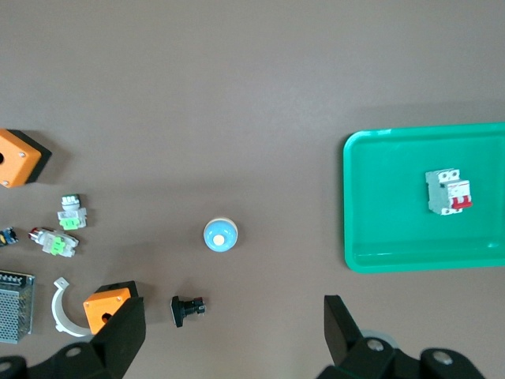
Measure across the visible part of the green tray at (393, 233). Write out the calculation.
True size ~ 26.2 cm
Edges: (421, 127), (428, 269)
Size in the image = sqrt((428 - 421)**2 + (269 - 127)**2) = 142 px
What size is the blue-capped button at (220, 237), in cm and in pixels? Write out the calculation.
True size ~ 6.1 cm
Edges: (220, 218), (220, 252)
Size in the image = 252 - 218 = 34 px
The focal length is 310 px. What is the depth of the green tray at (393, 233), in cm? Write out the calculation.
Distance = focal length * true size / size in the image = 310 * 26.2 / 142 = 57.2 cm
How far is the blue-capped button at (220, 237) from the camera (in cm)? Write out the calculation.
Distance = focal length * true size / size in the image = 310 * 6.1 / 34 = 55.6 cm
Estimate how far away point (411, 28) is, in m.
0.523
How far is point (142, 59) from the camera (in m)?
0.534
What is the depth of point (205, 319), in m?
0.615
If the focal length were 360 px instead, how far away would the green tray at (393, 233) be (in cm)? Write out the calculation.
Distance = focal length * true size / size in the image = 360 * 26.2 / 142 = 66.4 cm
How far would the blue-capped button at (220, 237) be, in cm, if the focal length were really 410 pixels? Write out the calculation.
Distance = focal length * true size / size in the image = 410 * 6.1 / 34 = 73.6 cm
